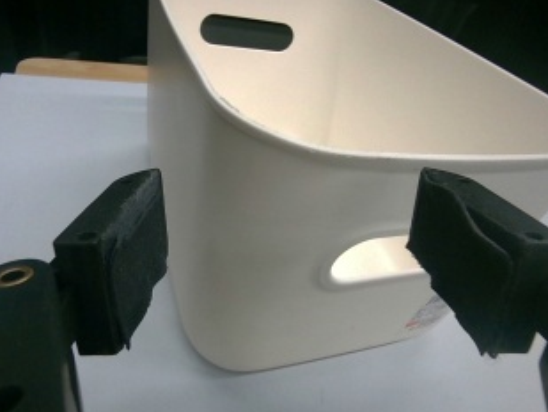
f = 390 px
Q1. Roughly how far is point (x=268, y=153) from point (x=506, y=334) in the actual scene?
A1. ~6.9 centimetres.

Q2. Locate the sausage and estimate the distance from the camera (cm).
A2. Not in the image.

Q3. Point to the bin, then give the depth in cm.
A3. (x=277, y=254), 13.3 centimetres

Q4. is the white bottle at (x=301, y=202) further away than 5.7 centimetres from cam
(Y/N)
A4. White bottle not found.

